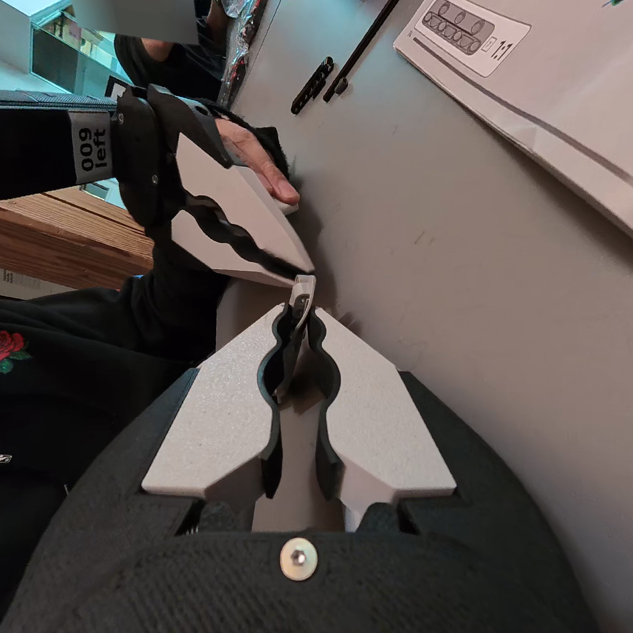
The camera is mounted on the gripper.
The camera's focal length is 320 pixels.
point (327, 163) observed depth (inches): 9.1
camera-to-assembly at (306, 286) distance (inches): 5.2
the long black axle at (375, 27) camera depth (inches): 8.8
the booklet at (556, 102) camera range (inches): 3.8
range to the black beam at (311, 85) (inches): 11.2
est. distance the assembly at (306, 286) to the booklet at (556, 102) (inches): 3.7
